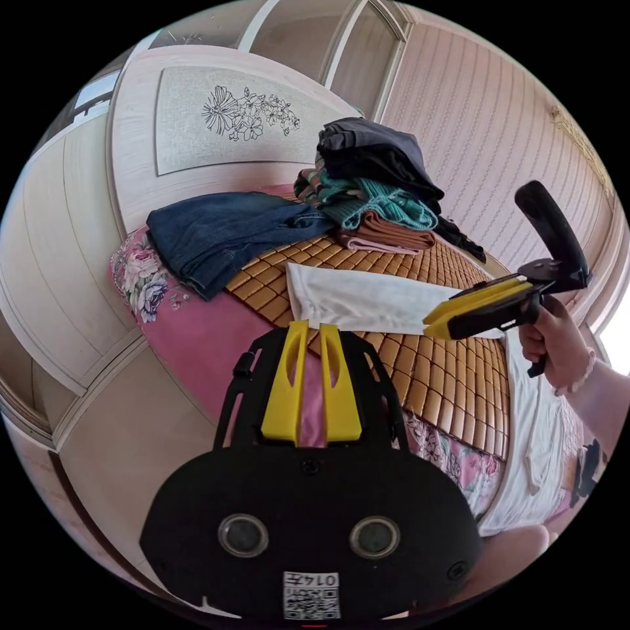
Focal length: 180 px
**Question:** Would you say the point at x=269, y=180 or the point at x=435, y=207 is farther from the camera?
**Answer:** the point at x=269, y=180

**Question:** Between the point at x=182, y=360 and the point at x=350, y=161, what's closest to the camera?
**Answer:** the point at x=182, y=360

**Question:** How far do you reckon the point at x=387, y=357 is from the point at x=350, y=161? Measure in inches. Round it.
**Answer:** about 15 inches

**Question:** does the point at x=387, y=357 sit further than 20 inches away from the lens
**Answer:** nope

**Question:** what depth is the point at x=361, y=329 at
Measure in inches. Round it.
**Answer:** about 11 inches

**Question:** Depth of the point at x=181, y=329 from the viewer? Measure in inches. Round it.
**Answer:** about 9 inches

